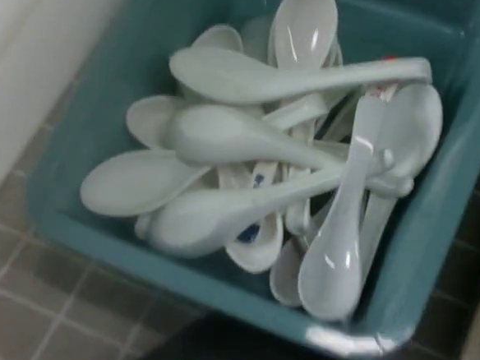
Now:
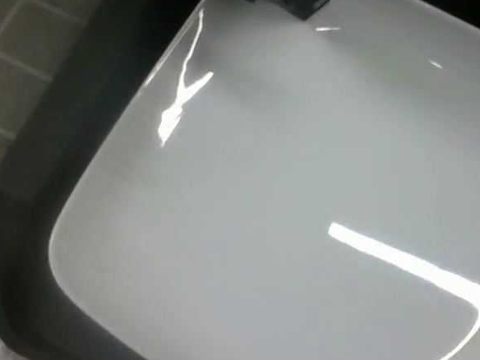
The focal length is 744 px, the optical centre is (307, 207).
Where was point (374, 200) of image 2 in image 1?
out of view
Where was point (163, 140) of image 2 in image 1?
out of view
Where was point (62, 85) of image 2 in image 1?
out of view
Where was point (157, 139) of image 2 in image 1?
out of view
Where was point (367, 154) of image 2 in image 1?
out of view
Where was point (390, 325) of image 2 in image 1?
out of view
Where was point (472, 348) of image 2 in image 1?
out of view
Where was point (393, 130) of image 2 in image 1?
out of view
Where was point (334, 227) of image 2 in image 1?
out of view
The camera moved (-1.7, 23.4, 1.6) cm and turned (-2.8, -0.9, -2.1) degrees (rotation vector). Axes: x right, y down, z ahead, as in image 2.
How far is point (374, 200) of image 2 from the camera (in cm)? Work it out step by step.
Match in image 1: out of view, so can't triangulate
Depth by eye ≈ 40.1 cm
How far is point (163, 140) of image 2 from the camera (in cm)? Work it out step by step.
Match in image 1: out of view, so can't triangulate
Depth by eye ≈ 41.1 cm
